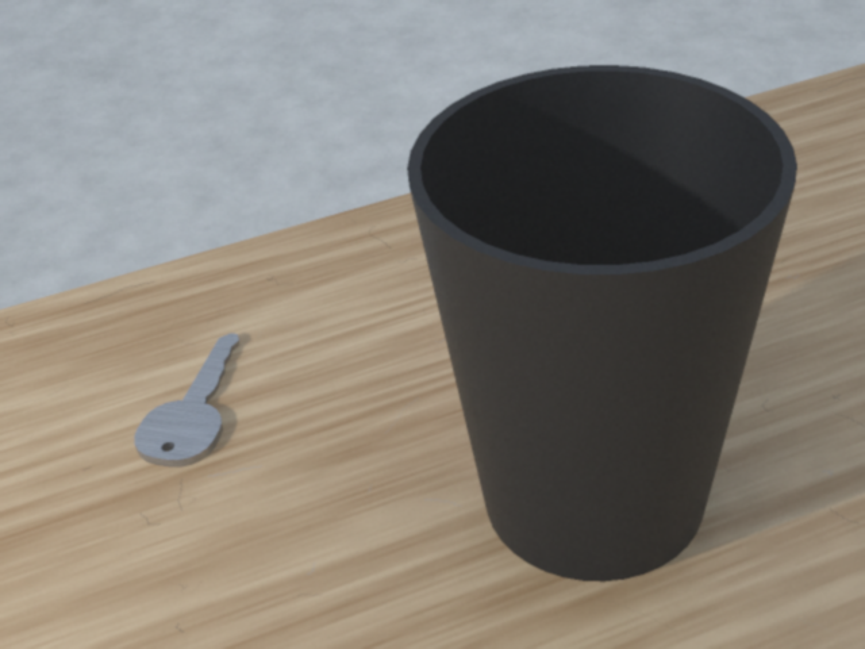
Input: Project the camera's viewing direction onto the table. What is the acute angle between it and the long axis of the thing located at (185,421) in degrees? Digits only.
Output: 18
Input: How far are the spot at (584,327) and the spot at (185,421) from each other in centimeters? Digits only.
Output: 16.2
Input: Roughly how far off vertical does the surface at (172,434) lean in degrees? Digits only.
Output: 90
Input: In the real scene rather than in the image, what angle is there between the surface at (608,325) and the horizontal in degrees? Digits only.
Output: 83
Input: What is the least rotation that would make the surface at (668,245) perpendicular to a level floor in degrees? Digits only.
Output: 7
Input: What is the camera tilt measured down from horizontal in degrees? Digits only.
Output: 39
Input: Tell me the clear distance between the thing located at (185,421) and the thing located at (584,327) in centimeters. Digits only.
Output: 8.1
